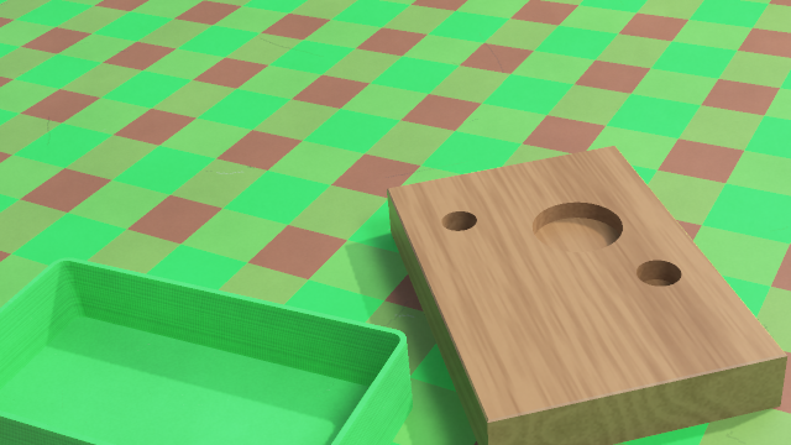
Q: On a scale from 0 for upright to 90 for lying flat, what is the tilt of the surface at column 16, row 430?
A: 0 deg
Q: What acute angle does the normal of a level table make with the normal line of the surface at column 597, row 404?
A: 89 deg
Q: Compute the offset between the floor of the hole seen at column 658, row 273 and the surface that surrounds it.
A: 0.7 centimetres
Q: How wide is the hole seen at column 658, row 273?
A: 1.2 centimetres
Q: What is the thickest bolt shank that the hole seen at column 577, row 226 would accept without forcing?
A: 2.7 centimetres
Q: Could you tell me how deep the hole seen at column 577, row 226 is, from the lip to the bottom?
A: 0.6 centimetres
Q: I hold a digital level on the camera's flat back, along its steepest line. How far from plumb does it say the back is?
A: 33 deg
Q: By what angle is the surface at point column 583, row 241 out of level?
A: 0 deg
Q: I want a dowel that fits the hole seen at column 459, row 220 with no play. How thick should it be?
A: 1.1 centimetres
